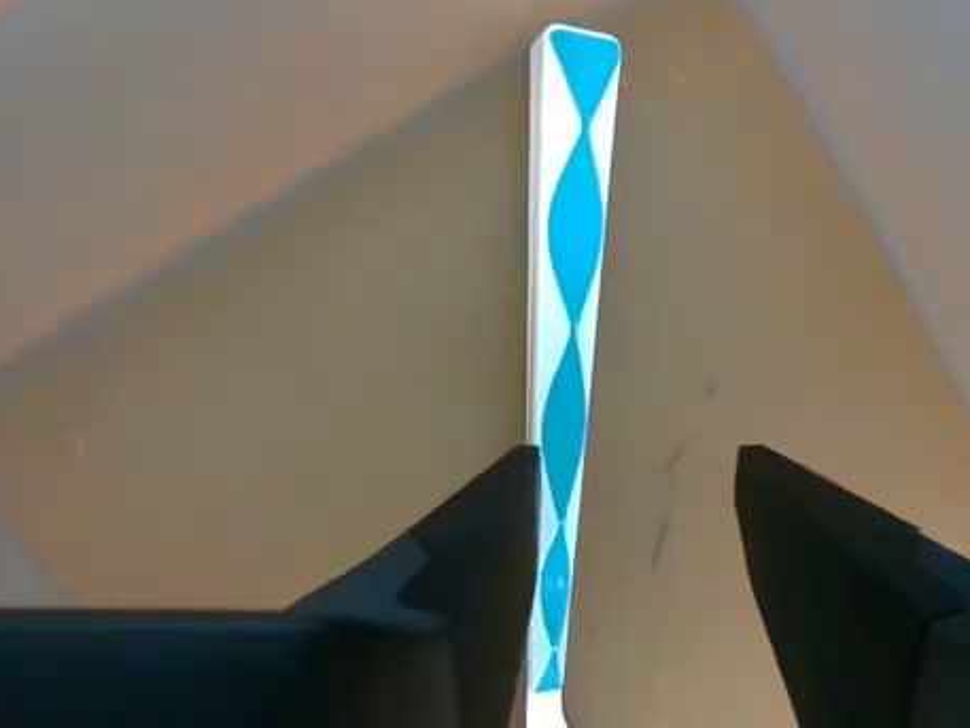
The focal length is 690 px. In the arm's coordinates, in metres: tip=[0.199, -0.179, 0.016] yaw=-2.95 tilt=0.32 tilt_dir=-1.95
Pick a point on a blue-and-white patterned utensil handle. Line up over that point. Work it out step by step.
Blue-and-white patterned utensil handle: pixel (567, 302)
Going straight down, the gripper lands at: (591, 430)
Offset right in the image ≈ -0.006 m
Offset up in the image ≈ 0.027 m
Image right, in the arm's axes = (cos(yaw), sin(yaw)) = (cos(-2.95), sin(-2.95)) = (-0.982, -0.190)
Image up, in the arm's axes = (-sin(yaw), cos(yaw)) = (0.190, -0.982)
Move = offset right × image right + offset up × image up = -0.006 × (-0.982, -0.190) + 0.027 × (0.190, -0.982) = (0.011, -0.025) m
Goal = tip + move = (0.199, -0.179) + (0.011, -0.025) = (0.210, -0.204) m
Distance to move = √(0.011² + (-0.025)²) = 0.027 m
Already lined up (within 0.02 m)? 0.027 ≥ 0.02, so no
